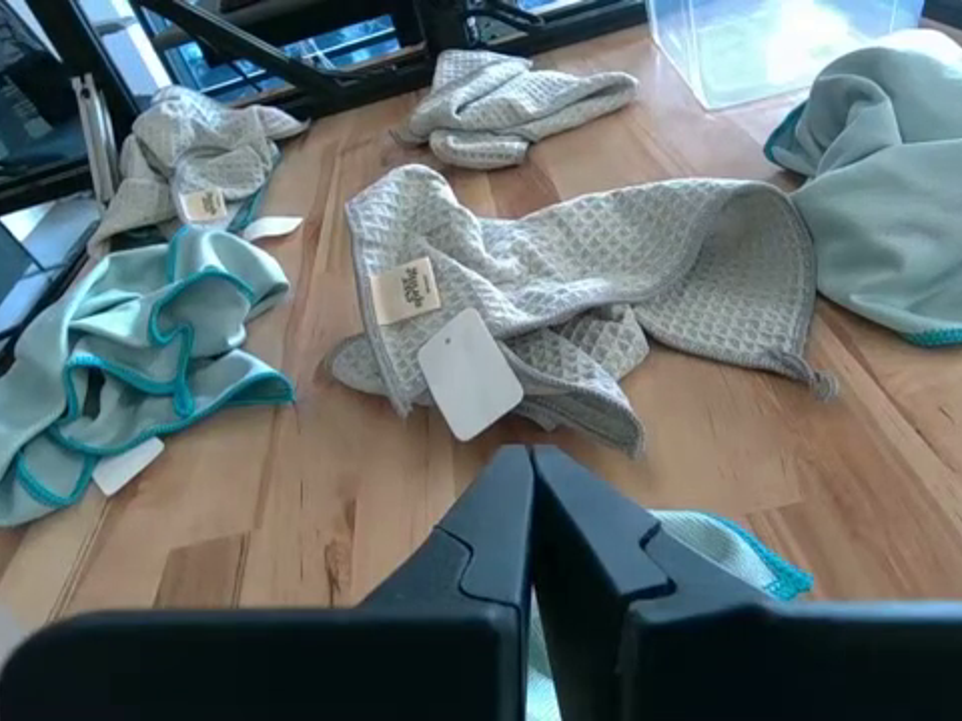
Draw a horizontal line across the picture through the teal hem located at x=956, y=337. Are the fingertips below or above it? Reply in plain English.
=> The fingertips appear below the teal hem located at x=956, y=337 in the picture.
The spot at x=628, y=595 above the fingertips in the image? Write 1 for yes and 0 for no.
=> 0.
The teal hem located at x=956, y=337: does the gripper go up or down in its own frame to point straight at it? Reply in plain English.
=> In the gripper frame, pointing straight at the teal hem located at x=956, y=337 requires the gripper to move down.
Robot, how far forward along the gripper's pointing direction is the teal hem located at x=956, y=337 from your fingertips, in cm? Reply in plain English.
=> Moving straight along its axis, the tool tip reaches the level of the teal hem located at x=956, y=337 after 15.0 cm.
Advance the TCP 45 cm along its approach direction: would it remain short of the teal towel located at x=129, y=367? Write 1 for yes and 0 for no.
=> 0
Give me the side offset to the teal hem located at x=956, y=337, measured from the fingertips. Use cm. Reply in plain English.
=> The left/right displacement of the teal hem located at x=956, y=337 relative to the tool tip is 18.3 cm right.
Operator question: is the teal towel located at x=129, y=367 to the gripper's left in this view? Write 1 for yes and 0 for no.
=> 1
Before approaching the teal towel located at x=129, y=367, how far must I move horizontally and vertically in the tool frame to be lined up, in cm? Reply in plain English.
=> The in-plane displacement from the gripper axis to the teal towel located at x=129, y=367 amounts to 20.1 cm left and 7.1 cm down.
